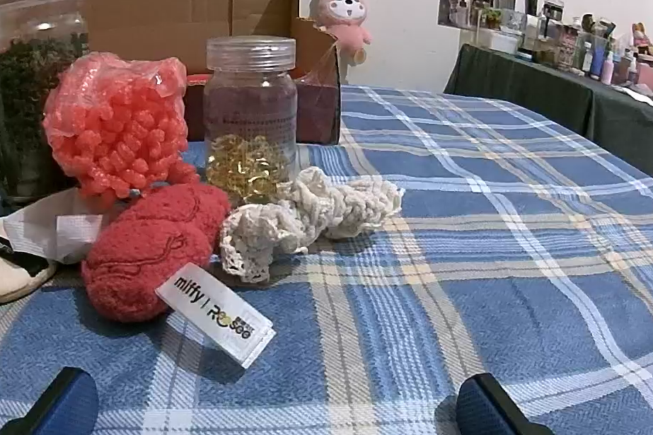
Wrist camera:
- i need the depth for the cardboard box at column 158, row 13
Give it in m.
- about 0.446 meters
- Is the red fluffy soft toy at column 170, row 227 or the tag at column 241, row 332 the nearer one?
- the tag
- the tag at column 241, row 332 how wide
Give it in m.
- about 0.013 meters
